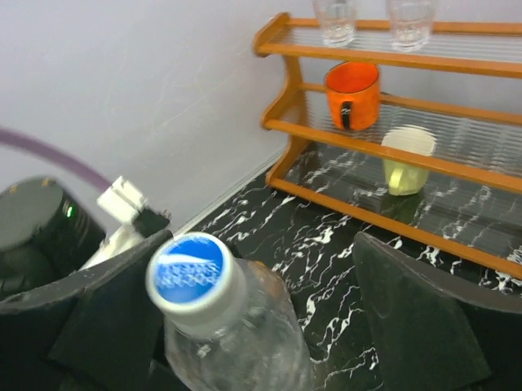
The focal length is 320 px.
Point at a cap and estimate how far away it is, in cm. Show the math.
Pixel: (194, 283)
Edges: (163, 245), (232, 320)
Apparent size = sqrt((232 - 163)^2 + (320 - 245)^2) = 102 px
Real size ≈ 3.4 cm
Depth = focal length * real size / apparent size = 320 * 3.4 / 102 = 10.7 cm
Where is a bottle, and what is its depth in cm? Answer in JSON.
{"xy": [234, 338], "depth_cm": 12.0}
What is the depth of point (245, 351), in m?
0.126
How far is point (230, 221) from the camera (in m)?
0.707
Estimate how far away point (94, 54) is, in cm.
49.8
